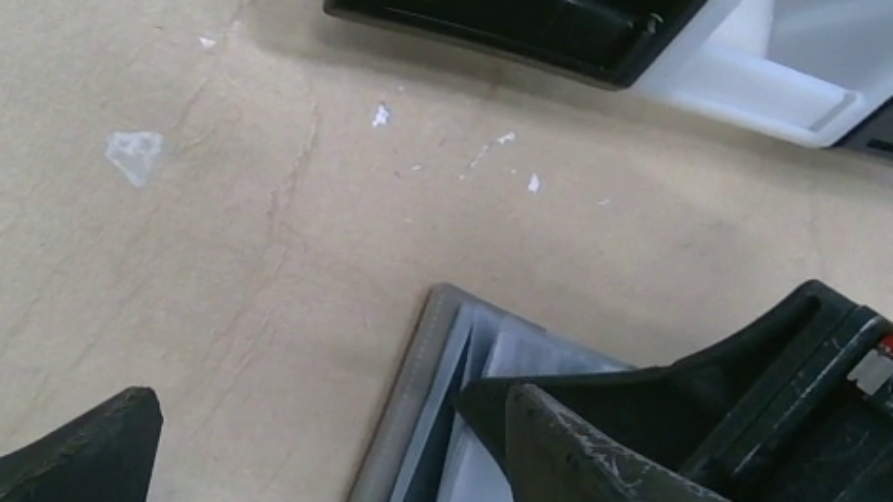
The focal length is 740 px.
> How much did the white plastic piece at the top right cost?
The photo can't show what the white plastic piece cost.
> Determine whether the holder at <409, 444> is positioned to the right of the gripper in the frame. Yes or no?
Yes.
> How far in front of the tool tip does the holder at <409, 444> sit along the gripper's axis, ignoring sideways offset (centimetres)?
Approx. 5.4 cm.
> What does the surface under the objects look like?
It is a flat tan or beige surface with faint creases and a few pale scraps or marks on it.
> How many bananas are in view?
There are no bananas in view.
